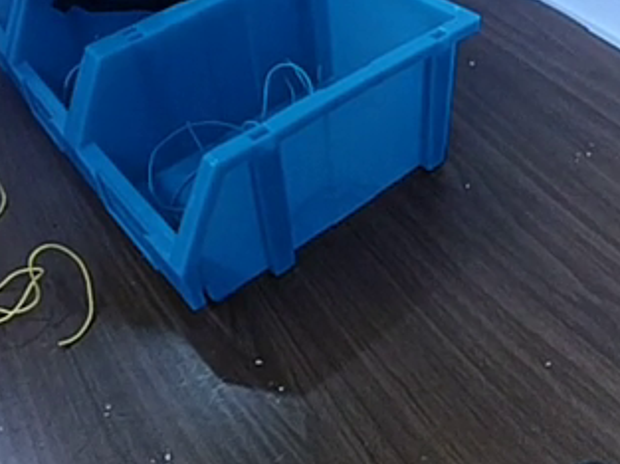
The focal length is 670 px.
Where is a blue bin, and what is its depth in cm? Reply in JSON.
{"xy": [220, 205], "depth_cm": 34.9}
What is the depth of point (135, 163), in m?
0.46
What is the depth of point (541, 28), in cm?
62.8
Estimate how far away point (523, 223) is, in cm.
43.8
